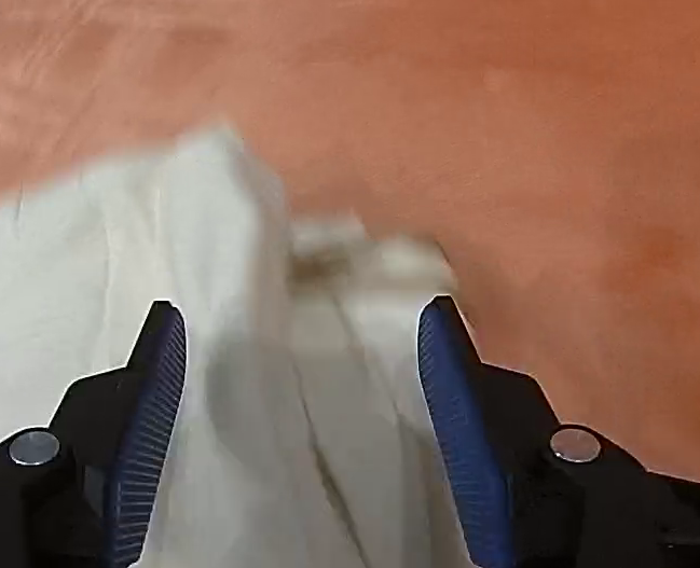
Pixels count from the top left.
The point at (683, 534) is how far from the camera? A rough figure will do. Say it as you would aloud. Seven centimetres
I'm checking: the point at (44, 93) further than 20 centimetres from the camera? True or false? True
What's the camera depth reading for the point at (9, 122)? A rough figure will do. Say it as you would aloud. Thirty-six centimetres
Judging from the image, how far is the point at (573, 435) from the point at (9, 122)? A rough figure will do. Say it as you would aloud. Thirty-eight centimetres
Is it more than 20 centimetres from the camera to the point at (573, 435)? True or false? False
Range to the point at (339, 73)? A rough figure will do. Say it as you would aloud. Twenty-five centimetres
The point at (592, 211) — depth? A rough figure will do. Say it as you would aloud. Nineteen centimetres
